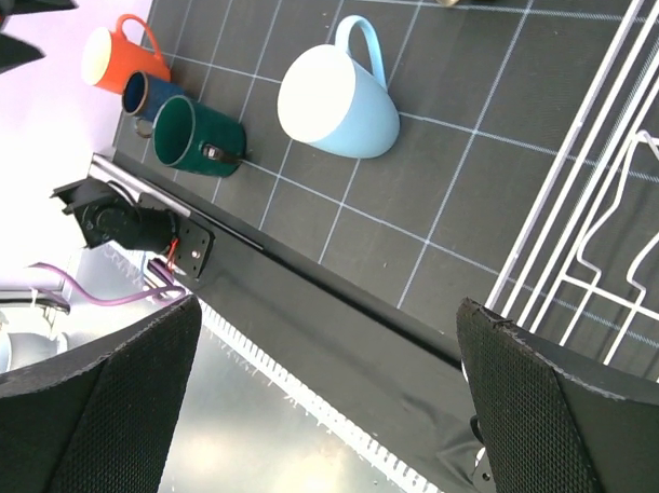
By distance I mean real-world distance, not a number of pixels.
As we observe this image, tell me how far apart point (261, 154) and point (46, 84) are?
0.450 meters

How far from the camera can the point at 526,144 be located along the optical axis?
0.351 m

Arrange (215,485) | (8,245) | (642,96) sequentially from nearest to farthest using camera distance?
(642,96), (215,485), (8,245)

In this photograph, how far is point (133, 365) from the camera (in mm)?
97

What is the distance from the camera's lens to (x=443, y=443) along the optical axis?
1.220ft

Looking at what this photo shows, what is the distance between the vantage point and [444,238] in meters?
0.389

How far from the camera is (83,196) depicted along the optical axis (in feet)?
1.684

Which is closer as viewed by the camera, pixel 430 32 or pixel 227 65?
pixel 430 32

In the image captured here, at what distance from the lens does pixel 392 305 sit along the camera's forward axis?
41.6 cm

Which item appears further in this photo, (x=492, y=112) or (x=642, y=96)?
(x=492, y=112)

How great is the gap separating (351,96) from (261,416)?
376 mm

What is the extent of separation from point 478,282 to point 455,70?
19.8 cm

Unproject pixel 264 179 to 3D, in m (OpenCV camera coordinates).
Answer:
(-0.082, -0.084, 0.535)

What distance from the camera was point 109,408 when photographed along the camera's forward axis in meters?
0.087

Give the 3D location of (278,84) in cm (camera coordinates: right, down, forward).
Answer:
(-6.4, -20.3, 53.2)

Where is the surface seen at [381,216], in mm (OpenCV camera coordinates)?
(53, -31, 431)

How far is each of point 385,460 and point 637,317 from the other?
0.253 meters

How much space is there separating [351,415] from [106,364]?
0.382 metres

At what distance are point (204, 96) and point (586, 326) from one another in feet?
1.847

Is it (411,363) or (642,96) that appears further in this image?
(411,363)

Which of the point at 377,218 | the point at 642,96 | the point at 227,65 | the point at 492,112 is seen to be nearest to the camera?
the point at 642,96

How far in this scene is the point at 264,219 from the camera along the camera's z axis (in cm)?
53.0

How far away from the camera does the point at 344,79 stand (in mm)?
343
